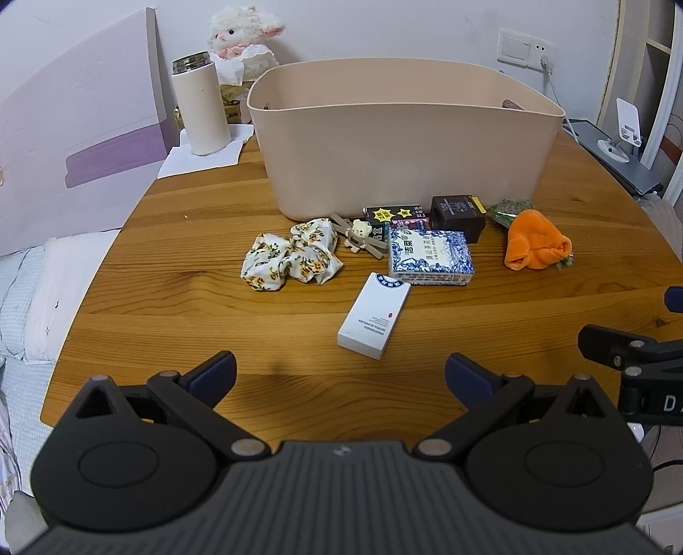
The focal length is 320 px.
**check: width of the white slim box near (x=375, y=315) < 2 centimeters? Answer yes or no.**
no

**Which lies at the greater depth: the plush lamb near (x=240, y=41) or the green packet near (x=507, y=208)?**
plush lamb

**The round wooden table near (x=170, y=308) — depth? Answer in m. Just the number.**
0.242

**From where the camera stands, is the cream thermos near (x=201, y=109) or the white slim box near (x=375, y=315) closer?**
white slim box

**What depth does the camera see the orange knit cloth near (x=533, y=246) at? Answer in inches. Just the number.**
9.5

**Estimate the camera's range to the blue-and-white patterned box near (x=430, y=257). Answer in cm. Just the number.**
23.5

